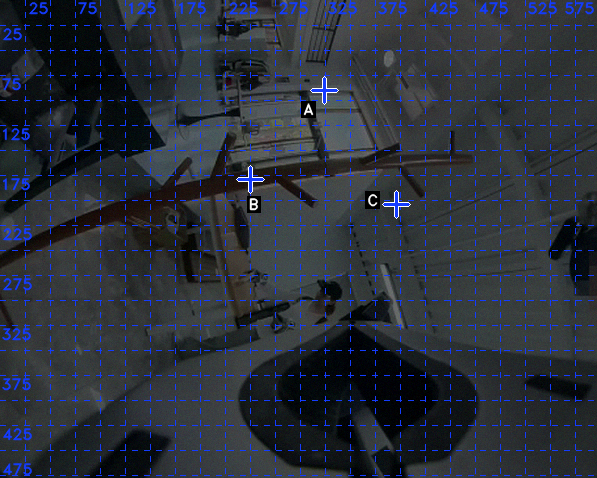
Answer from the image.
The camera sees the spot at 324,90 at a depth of 19ft.
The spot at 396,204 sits 9ft from the camera.
